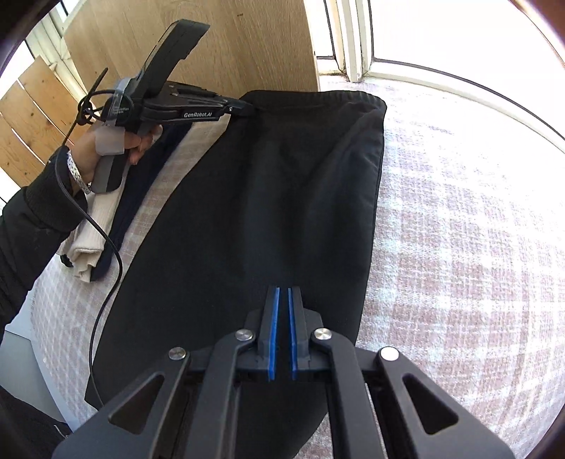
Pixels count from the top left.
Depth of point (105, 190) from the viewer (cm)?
18.9 centimetres
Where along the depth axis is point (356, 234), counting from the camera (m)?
0.139 metres
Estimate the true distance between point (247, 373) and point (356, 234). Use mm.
109 millimetres
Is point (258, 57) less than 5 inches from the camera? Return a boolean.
false
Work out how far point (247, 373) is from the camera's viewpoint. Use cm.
5.9 centimetres
